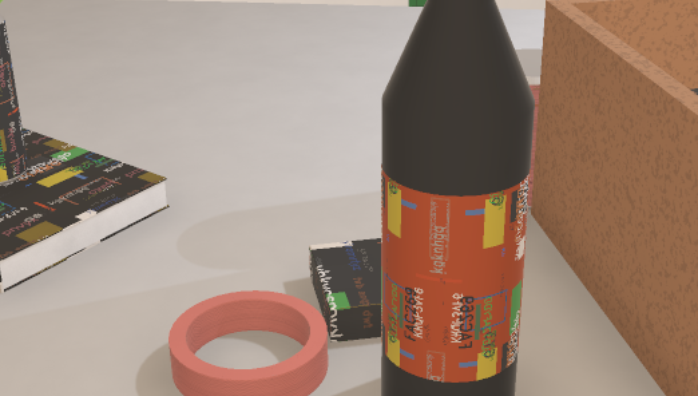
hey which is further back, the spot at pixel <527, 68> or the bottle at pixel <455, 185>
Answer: the spot at pixel <527, 68>
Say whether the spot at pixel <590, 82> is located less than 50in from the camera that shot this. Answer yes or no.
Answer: yes
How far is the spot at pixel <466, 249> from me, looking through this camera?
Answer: about 20.4in
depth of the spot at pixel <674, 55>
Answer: about 29.9in
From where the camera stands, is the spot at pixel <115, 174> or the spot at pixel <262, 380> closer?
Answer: the spot at pixel <262, 380>
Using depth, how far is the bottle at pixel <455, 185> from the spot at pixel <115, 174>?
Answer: about 16.0in
